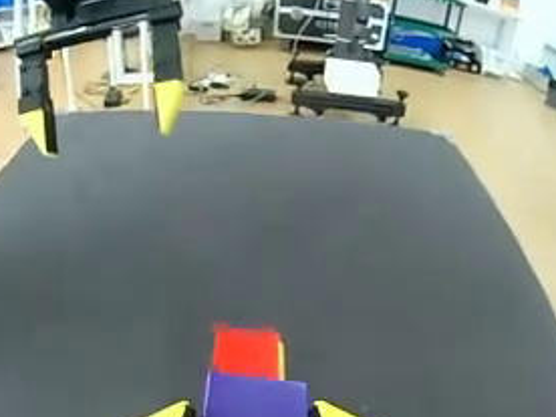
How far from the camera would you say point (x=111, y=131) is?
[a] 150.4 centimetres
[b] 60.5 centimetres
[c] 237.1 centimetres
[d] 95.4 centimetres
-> b
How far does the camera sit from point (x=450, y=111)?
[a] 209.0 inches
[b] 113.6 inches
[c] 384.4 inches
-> b
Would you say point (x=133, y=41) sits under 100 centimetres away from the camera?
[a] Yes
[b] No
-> b
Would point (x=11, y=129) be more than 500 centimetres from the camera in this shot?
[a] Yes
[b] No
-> b
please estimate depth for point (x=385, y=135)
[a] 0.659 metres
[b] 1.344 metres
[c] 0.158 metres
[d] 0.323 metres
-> a
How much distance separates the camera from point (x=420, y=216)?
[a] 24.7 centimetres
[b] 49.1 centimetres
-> b
